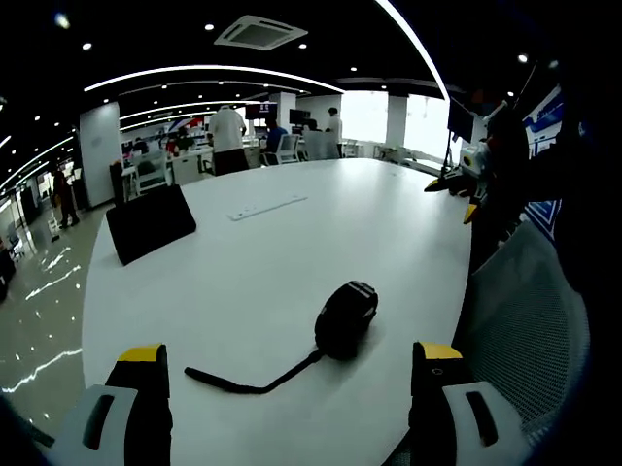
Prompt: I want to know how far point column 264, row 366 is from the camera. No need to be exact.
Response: 9in

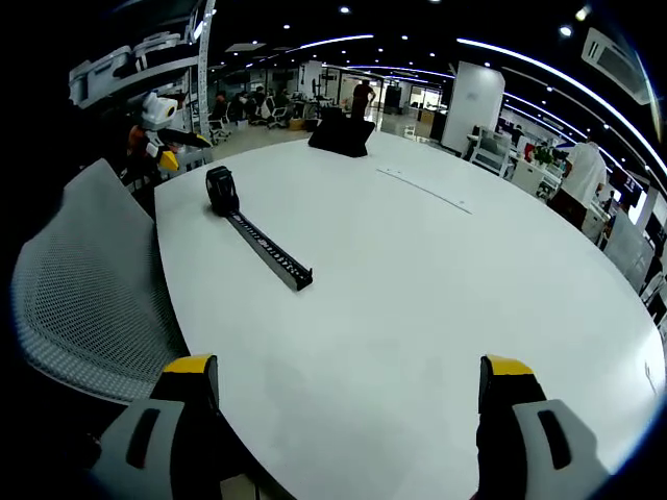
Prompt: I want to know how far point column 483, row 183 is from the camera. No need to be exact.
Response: 27in

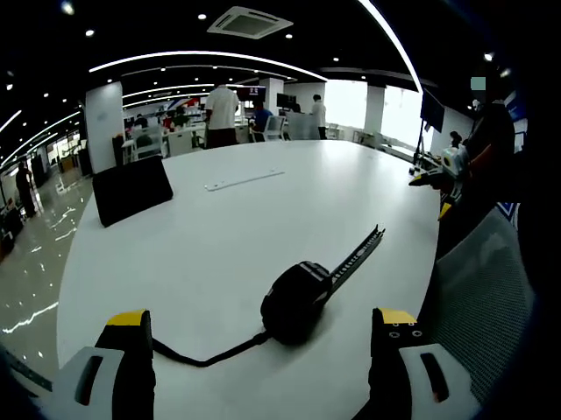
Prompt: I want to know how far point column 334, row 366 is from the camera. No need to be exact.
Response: 6in

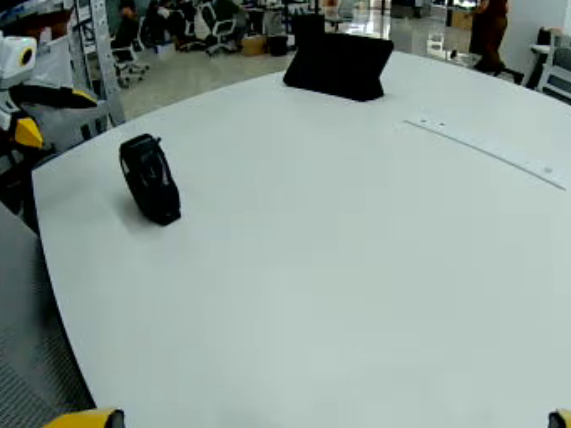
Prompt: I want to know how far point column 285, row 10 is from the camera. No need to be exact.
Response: 175in

